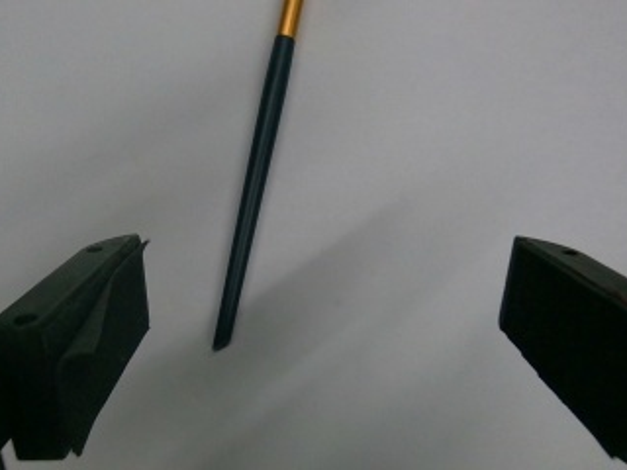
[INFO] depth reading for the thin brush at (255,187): 14.3 cm
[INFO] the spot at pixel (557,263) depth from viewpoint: 8.4 cm
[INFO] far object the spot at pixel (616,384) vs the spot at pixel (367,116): The spot at pixel (367,116)
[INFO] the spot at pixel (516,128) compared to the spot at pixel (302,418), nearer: The spot at pixel (302,418)
